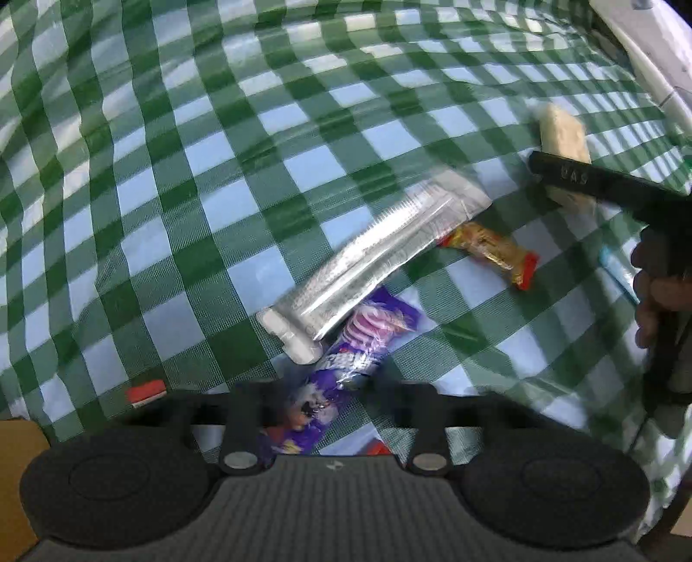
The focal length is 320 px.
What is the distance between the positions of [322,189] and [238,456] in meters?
0.17

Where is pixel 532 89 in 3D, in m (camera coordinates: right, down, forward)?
(0.211, -0.216, 0.250)

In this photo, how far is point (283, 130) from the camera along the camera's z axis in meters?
0.21

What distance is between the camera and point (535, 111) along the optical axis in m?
0.24

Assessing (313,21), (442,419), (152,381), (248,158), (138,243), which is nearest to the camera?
(442,419)

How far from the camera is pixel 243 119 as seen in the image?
0.708 ft

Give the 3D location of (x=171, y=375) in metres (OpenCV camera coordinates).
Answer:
(-0.095, 0.049, 0.162)

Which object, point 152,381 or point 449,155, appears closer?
point 152,381

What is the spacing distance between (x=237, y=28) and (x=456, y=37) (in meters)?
0.24

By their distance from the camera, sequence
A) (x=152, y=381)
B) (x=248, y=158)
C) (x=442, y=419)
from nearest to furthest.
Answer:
(x=442, y=419), (x=152, y=381), (x=248, y=158)

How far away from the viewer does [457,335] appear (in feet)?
0.57

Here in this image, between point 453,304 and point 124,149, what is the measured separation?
10.98 inches

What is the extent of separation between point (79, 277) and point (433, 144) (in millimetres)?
276

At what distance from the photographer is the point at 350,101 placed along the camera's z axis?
223mm

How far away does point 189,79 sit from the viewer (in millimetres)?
219

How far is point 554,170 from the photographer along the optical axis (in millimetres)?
160

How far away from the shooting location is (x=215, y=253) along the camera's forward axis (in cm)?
18.3

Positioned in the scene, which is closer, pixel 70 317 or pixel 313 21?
pixel 70 317

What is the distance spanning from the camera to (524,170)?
213 mm

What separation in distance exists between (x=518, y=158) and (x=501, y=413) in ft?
0.73

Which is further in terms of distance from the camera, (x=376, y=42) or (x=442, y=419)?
(x=376, y=42)

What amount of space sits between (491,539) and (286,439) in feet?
0.37

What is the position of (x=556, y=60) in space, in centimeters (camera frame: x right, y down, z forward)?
(30.2, -31.5, 27.7)
